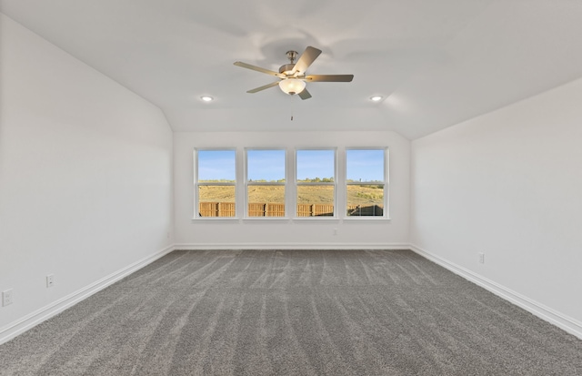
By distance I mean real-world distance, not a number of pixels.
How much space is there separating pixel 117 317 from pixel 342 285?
2434 mm

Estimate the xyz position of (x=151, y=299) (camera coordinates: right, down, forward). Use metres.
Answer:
(-1.53, 1.23, 2.63)

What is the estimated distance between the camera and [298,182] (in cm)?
491

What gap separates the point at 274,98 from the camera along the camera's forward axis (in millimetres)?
3738

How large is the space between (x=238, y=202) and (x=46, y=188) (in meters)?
2.93

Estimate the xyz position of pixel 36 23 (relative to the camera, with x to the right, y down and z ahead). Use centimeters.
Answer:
(-214, -138, 201)

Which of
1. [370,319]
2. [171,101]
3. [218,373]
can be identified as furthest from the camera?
[171,101]

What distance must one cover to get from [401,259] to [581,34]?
3.37 metres

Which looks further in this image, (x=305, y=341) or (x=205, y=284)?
(x=205, y=284)

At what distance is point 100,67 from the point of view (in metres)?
2.76

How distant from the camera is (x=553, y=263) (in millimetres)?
2221

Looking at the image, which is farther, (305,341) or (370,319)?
(370,319)

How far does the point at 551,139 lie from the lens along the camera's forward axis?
2242 mm

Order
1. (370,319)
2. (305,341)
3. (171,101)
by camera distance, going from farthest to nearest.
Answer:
(171,101) > (370,319) > (305,341)

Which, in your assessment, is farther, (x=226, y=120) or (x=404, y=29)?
(x=226, y=120)

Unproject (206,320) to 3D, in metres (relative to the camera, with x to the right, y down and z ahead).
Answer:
(-0.79, 1.23, 2.23)

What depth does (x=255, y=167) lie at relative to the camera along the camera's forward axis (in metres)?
4.95

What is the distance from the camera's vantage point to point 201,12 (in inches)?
74.4

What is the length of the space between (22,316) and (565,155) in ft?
16.2

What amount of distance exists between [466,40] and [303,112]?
100.0 inches

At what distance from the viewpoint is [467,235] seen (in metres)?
3.27

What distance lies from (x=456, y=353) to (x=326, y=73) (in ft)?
9.65

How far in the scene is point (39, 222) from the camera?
7.18 feet
